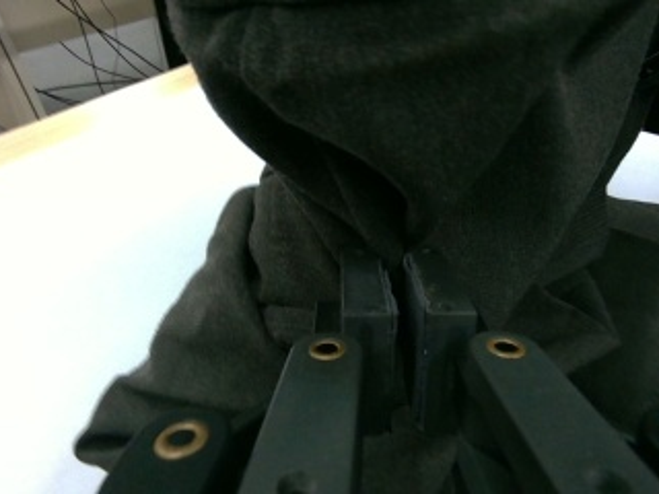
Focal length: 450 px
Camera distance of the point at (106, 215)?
About 31.7cm
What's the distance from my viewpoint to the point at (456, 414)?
About 8.1cm
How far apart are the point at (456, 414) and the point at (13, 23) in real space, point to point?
About 164.8cm
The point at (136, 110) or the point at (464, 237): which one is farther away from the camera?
The point at (136, 110)
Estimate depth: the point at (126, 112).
About 43.5cm
